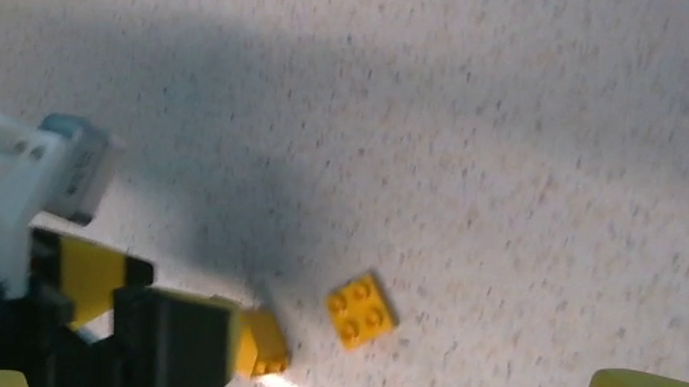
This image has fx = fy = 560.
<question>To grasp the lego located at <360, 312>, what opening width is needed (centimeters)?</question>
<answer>3.2</answer>
